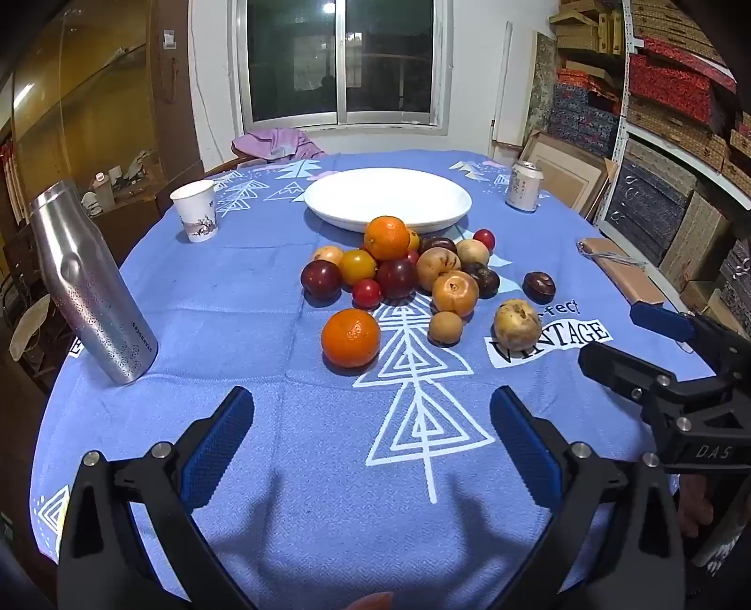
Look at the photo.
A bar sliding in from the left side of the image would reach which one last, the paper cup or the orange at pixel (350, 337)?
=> The orange
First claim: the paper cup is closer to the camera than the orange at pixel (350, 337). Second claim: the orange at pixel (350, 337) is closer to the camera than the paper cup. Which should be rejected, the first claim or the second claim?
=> The first claim
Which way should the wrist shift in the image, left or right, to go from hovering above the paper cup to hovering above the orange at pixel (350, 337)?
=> Right
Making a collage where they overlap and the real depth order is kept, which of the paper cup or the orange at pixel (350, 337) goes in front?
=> The orange
